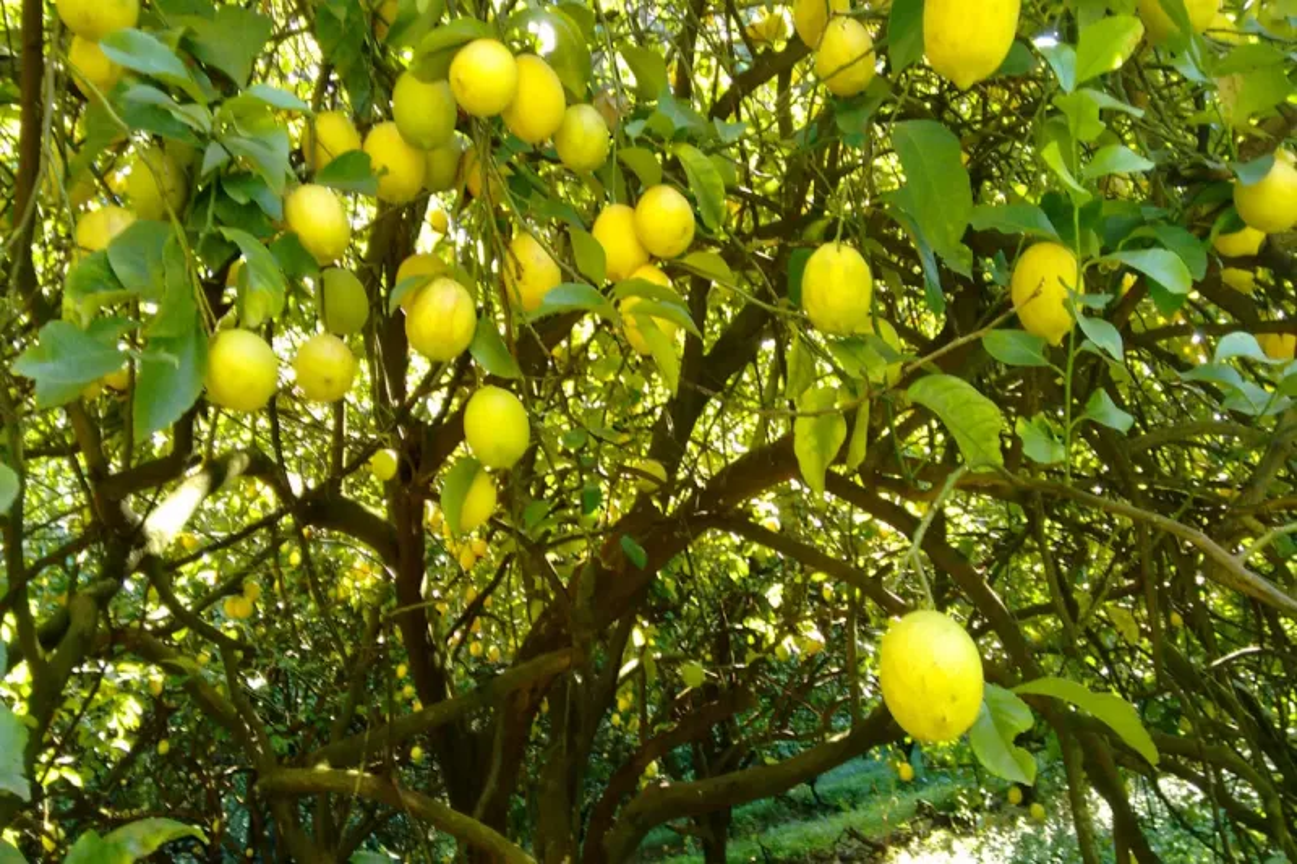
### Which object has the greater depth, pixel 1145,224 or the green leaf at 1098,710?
Pixel 1145,224.

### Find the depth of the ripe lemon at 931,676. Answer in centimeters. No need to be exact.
That's 92 centimeters.

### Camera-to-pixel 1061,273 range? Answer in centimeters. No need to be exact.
116 centimeters, roughly.

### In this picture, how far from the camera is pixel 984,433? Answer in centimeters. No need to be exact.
Pixel 984,433 sits about 110 centimeters away.

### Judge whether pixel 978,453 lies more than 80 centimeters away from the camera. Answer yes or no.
Yes.

